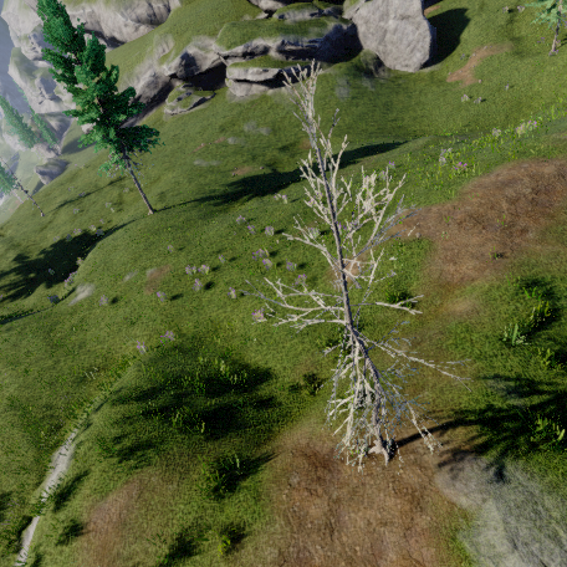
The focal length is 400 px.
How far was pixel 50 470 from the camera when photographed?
45.9 ft

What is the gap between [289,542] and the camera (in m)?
9.13

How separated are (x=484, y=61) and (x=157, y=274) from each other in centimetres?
3912

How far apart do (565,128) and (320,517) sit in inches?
826

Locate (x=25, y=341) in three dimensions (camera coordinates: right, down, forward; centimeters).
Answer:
(-1450, 326, 2087)

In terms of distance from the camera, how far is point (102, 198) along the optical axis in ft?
127

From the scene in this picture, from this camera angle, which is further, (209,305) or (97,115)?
(97,115)

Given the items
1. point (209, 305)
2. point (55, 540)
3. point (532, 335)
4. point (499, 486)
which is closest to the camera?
point (499, 486)

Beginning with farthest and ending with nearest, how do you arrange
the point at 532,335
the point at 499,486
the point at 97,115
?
the point at 97,115, the point at 532,335, the point at 499,486

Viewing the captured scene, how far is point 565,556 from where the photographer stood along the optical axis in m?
7.93

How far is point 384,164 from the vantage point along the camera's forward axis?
2947 cm

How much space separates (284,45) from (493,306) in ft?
136

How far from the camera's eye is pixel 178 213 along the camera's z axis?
2967 cm

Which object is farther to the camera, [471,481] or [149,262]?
[149,262]

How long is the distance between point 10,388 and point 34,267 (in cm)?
1755

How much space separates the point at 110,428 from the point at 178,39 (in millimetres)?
53213

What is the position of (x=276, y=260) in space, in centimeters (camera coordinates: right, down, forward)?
(-45, -111, 2048)

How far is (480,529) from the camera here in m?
8.54

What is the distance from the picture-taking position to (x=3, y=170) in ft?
235

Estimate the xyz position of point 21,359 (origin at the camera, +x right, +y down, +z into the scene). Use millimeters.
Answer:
(-13940, 4078, 19701)

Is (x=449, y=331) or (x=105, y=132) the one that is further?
(x=105, y=132)

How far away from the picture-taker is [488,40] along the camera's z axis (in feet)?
144

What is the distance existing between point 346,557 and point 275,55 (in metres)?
48.1
